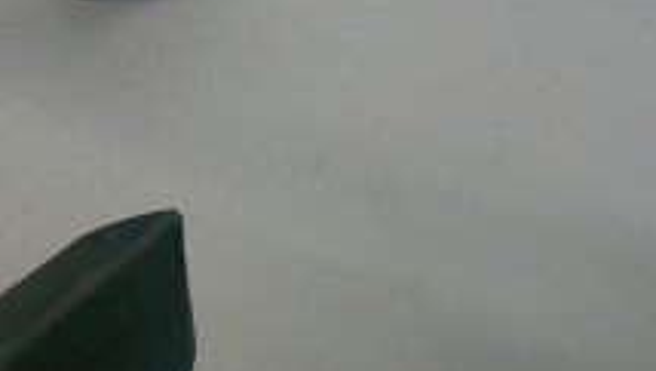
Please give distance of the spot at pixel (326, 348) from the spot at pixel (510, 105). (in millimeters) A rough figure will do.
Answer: 79
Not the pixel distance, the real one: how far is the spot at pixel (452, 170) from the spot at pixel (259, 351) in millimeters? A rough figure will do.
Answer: 64
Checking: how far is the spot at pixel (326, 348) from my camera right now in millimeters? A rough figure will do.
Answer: 150
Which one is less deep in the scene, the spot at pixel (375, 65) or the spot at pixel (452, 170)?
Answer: spot at pixel (452, 170)
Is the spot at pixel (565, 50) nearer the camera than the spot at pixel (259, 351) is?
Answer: No
